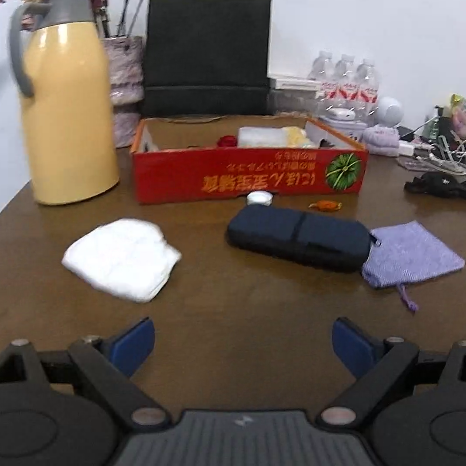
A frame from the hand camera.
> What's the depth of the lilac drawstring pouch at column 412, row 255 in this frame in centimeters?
31.7 cm
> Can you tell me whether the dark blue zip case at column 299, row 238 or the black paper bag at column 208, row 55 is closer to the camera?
the dark blue zip case
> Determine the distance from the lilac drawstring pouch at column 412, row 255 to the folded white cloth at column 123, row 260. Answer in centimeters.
28.9 cm
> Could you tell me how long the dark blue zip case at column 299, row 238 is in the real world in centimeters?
13.9 cm
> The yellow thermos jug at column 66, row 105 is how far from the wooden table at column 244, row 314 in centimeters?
32.8 cm
